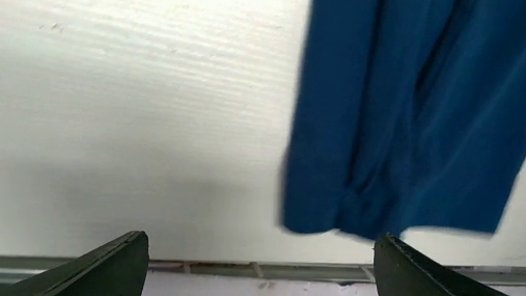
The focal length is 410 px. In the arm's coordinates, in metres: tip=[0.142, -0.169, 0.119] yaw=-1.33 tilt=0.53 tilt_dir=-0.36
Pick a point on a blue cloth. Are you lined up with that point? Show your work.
Blue cloth: pixel (441, 47)
Going straight down, the gripper lands at: (207, 148)
Offset right in the image ≈ 0.144 m
Offset up in the image ≈ 0.054 m
Image right, in the arm's axes = (cos(yaw), sin(yaw)) = (cos(-1.33), sin(-1.33)) = (0.238, -0.971)
Image up, in the arm's axes = (-sin(yaw), cos(yaw)) = (0.971, 0.238)
Move = offset right · image right + offset up · image up = 0.144 · (0.238, -0.971) + 0.054 · (0.971, 0.238) = (0.087, -0.127) m
Target = tip + move = (0.142, -0.169) + (0.087, -0.127) = (0.229, -0.296) m
Distance to move = √(0.087² + (-0.127)²) = 0.154 m
Lined up (within 0.02 m)? 0.154 ≥ 0.02, so no
